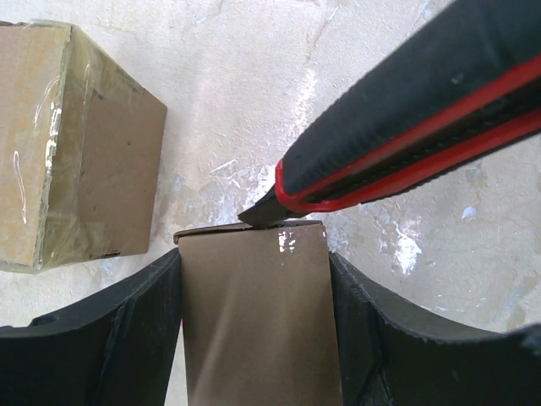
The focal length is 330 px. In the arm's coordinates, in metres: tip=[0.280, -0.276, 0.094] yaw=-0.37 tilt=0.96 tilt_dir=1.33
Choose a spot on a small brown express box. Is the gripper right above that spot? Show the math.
Small brown express box: at (254, 330)
Where the gripper would land: (257, 260)
Offset right in the image ≈ 0.003 m
Offset up in the image ≈ -0.025 m
Image right, in the arm's axes = (cos(yaw), sin(yaw)) = (cos(-0.37), sin(-0.37)) = (0.932, -0.362)
Image up, in the arm's axes = (-sin(yaw), cos(yaw)) = (0.362, 0.932)
Move = offset right × image right + offset up × image up = 0.003 × (0.932, -0.362) + (-0.025) × (0.362, 0.932) = (-0.006, -0.024) m
Goal = tip + move = (0.280, -0.276) + (-0.006, -0.024) = (0.274, -0.300) m
Distance to move = √((-0.006)² + (-0.024)²) = 0.025 m
Lined up (within 0.02 m)? 0.025 ≥ 0.02, so no
